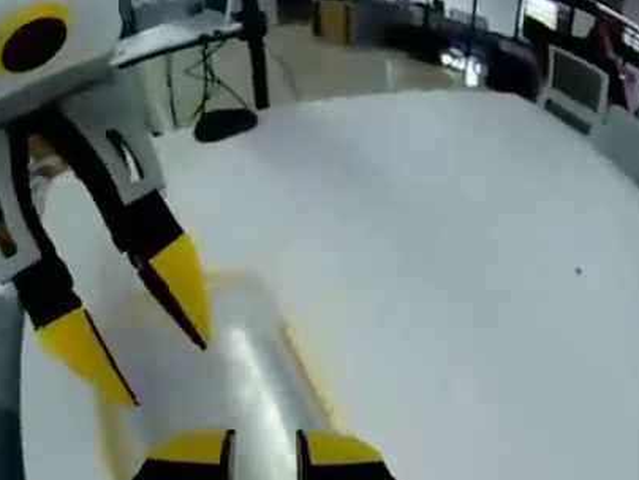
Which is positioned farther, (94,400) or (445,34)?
(445,34)

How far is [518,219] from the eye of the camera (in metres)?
0.372

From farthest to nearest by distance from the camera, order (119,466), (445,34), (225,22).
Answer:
(445,34) → (225,22) → (119,466)

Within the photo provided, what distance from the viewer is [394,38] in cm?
417.2

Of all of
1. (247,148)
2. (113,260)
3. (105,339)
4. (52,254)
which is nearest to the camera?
(52,254)

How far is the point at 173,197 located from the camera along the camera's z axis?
36.9 cm

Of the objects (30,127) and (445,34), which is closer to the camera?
(30,127)

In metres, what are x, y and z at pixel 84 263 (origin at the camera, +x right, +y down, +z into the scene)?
(-0.244, 0.019, 0.289)

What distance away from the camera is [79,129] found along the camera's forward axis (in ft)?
0.342

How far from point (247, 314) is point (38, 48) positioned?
231mm

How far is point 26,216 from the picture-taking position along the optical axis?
0.299 ft

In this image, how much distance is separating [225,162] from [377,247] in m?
0.232

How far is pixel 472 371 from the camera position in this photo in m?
0.229

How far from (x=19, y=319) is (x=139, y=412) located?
0.194 m

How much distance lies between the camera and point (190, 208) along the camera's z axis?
1.156 ft

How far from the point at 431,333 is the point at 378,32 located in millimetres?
4985

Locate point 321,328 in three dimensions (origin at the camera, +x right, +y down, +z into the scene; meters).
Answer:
(0.003, 0.067, 0.251)

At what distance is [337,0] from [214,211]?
4.896m

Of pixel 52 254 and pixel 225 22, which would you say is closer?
pixel 52 254

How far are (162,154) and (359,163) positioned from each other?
284 mm

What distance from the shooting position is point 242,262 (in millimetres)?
296

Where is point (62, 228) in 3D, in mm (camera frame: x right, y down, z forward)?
(-316, -24, 329)

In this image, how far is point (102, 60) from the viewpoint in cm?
9.7
